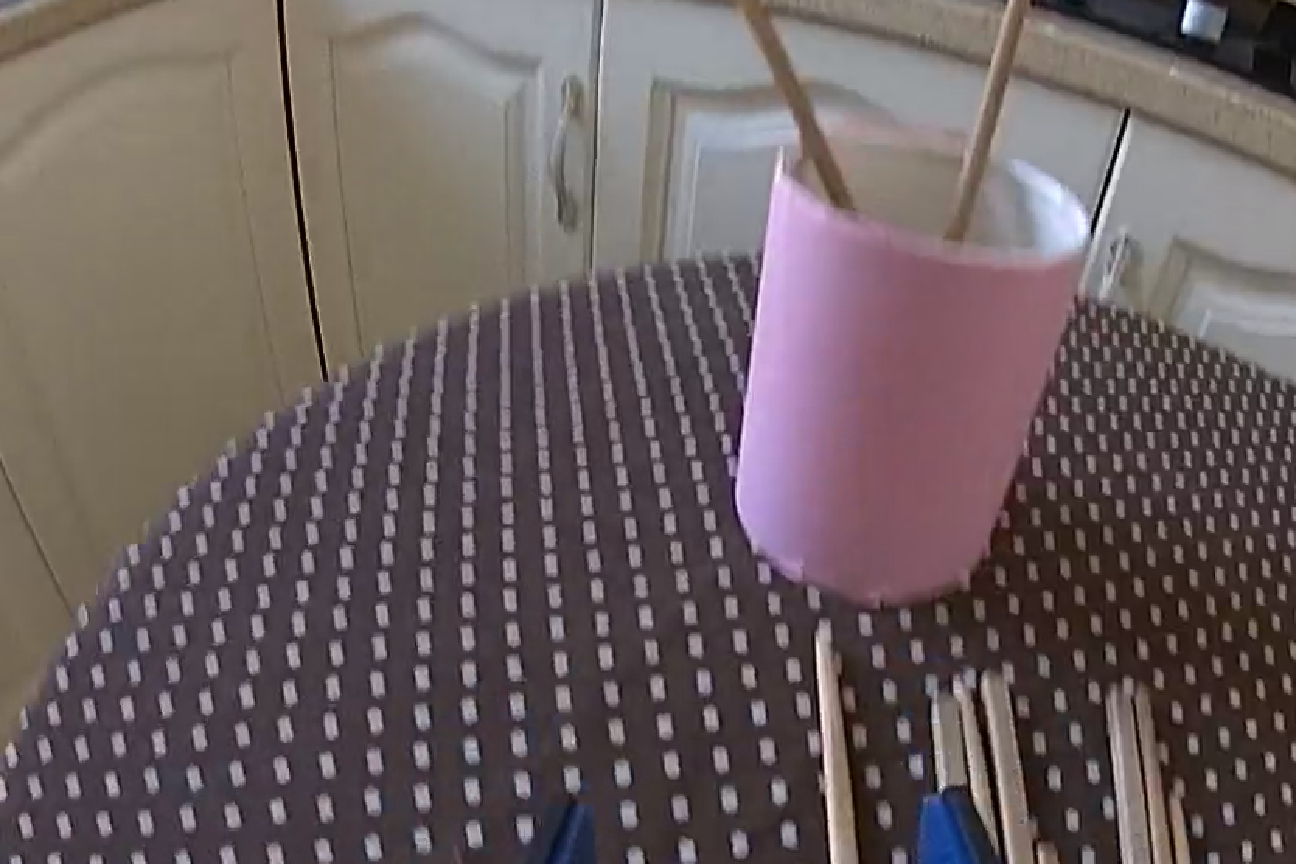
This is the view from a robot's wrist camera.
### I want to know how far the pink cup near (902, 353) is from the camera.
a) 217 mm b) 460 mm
a

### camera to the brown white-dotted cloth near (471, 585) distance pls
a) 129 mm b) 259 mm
b

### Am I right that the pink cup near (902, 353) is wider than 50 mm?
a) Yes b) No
a

